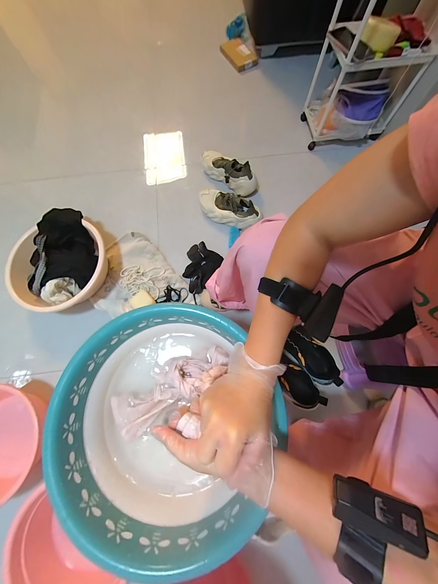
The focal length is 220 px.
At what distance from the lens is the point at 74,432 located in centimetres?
37.9

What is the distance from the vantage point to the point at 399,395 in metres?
0.367

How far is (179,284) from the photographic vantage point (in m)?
0.782

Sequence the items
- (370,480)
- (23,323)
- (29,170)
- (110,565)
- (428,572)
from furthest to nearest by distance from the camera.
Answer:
(29,170) → (23,323) → (110,565) → (370,480) → (428,572)

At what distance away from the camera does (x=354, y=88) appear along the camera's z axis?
856 mm

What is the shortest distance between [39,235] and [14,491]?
0.724 metres

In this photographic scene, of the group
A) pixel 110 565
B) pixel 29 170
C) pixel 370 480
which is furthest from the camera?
pixel 29 170

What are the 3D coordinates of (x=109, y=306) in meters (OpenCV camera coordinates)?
(-0.371, 0.047, 0.761)

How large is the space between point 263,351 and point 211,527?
29.2 cm

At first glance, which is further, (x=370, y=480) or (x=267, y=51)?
(x=267, y=51)

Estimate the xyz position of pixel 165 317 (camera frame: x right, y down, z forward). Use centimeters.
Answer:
(-9.8, 4.7, 40.9)

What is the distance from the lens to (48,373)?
74.4cm

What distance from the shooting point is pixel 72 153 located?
155.0cm

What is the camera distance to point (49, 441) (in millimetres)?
346

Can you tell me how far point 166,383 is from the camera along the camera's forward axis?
444 millimetres

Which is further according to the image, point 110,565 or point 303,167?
point 303,167

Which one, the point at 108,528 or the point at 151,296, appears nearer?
the point at 108,528

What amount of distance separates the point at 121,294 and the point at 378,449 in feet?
2.530

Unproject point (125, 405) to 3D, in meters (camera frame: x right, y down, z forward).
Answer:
(-0.182, 0.222, 0.440)

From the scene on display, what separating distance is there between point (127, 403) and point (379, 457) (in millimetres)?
425

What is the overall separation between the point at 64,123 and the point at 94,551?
6.543ft

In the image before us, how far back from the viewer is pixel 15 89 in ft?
4.020

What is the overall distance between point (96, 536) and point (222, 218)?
82.8cm
